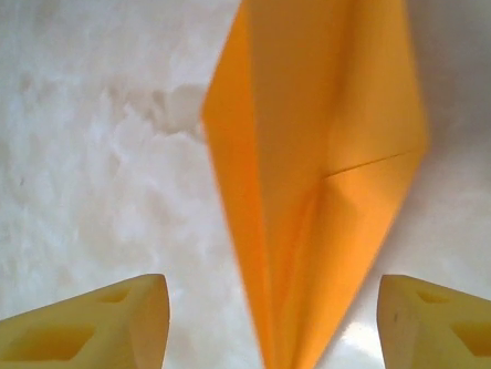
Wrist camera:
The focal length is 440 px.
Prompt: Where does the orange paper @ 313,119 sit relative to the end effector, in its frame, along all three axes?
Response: Right: 0.014 meters, then up: 0.011 meters, then forward: 0.068 meters.

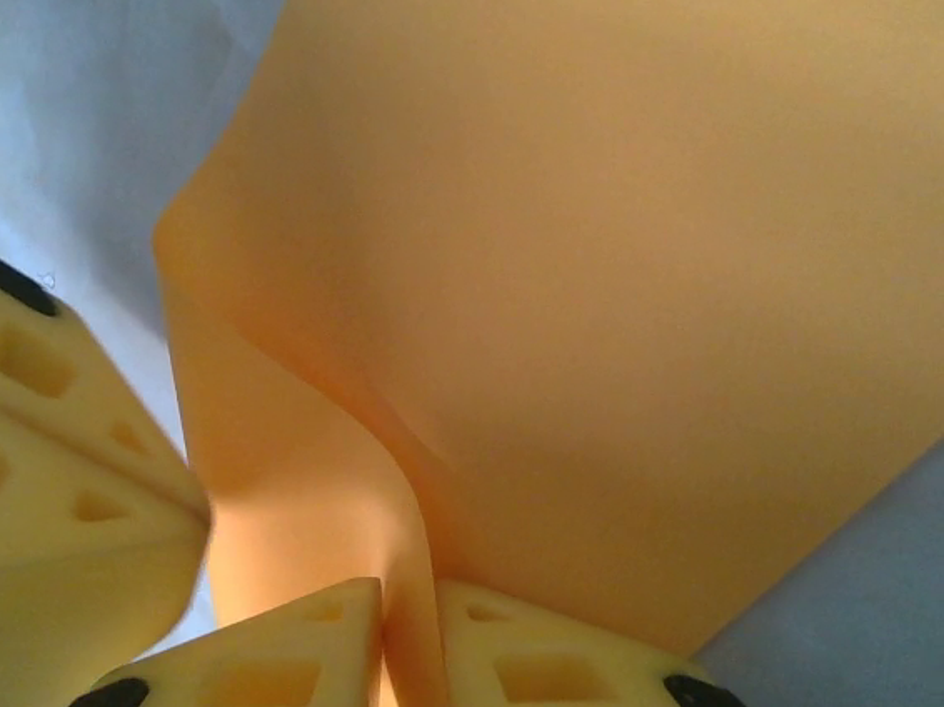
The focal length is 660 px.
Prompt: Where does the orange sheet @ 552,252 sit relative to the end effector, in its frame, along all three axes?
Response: Right: 0.016 meters, then up: 0.050 meters, then forward: 0.008 meters.

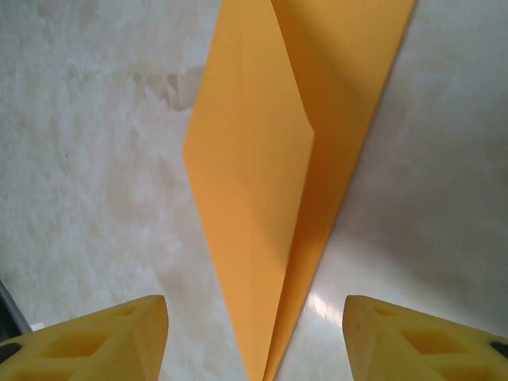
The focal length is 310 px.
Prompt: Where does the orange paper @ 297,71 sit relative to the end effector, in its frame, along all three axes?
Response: Right: 0.018 meters, then up: 0.062 meters, then forward: 0.077 meters.

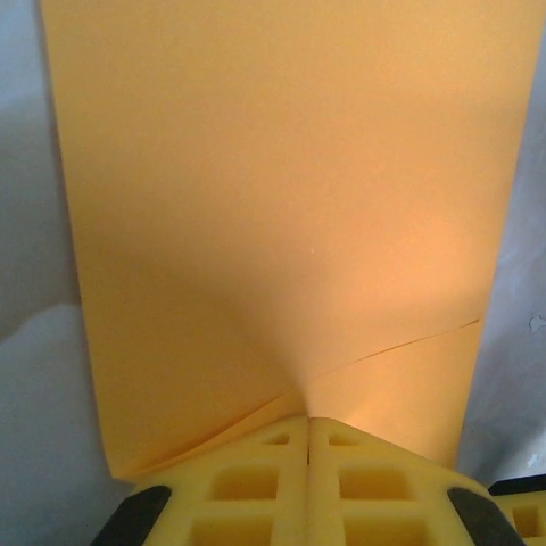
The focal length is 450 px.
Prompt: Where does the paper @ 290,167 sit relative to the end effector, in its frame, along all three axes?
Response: Left: 0.003 meters, then up: 0.055 meters, then forward: 0.008 meters.

